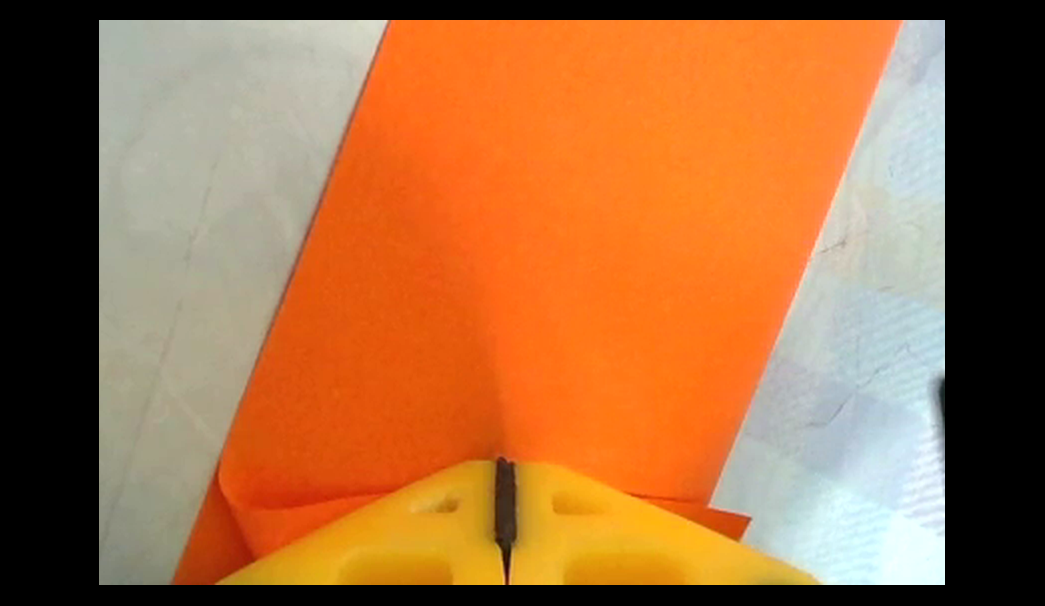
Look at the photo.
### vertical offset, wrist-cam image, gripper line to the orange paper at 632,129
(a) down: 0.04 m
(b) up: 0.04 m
(b)

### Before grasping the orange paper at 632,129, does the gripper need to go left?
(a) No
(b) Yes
(a)

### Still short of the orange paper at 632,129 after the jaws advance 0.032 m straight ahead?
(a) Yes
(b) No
(b)

